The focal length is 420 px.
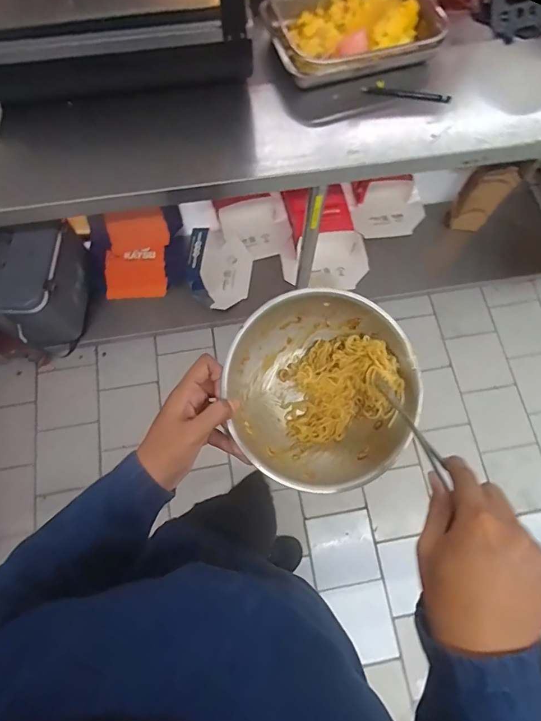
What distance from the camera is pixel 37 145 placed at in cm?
76.3

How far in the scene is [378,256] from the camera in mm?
1554

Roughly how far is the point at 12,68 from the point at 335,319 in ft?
2.08

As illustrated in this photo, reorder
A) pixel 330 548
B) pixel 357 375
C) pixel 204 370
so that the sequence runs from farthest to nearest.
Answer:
pixel 330 548 → pixel 357 375 → pixel 204 370

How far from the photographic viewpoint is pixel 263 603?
30.2 centimetres

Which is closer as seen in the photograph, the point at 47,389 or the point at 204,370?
the point at 204,370

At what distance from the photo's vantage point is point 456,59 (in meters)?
0.93

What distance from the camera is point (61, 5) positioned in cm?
65.5

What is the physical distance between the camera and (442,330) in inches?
60.21

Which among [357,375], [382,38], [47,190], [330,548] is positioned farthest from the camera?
[330,548]

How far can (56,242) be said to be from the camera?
114.7 cm

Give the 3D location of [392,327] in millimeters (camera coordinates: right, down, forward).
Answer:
(125, -34, 422)

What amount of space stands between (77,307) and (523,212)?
1728mm

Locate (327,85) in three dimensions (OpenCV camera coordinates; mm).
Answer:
(104, -501, 744)

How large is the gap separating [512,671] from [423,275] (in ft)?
5.01

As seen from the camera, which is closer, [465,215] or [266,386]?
[266,386]

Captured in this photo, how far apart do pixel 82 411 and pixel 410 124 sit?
1.34 metres

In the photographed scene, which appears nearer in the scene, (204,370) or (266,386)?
(204,370)

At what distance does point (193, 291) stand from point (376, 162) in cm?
76.3

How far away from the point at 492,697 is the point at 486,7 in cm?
110.7

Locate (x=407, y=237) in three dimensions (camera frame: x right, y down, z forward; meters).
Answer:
(0.502, -0.453, 1.512)

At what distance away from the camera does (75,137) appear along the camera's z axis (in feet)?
2.64

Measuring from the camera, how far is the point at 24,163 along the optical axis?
0.77m
